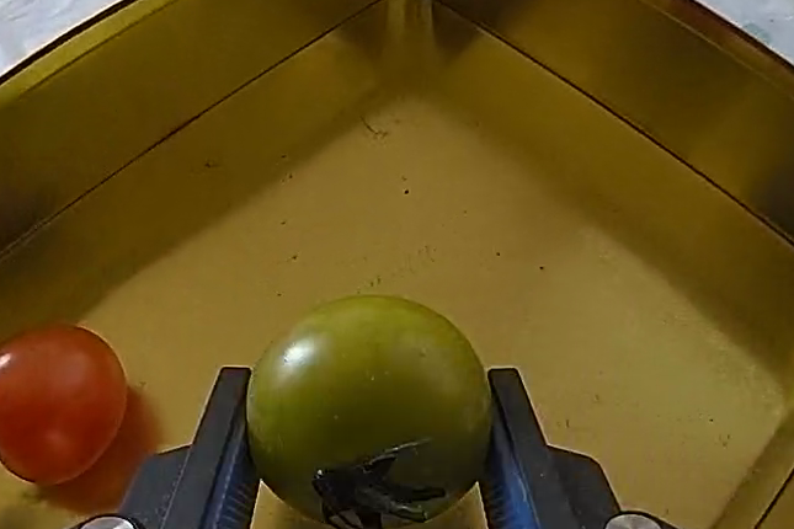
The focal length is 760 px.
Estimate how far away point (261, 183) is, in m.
0.19
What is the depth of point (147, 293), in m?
0.18
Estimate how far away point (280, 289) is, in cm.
17.6
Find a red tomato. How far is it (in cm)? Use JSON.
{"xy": [48, 396], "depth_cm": 13.3}
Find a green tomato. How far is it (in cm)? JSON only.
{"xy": [369, 402], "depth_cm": 9.7}
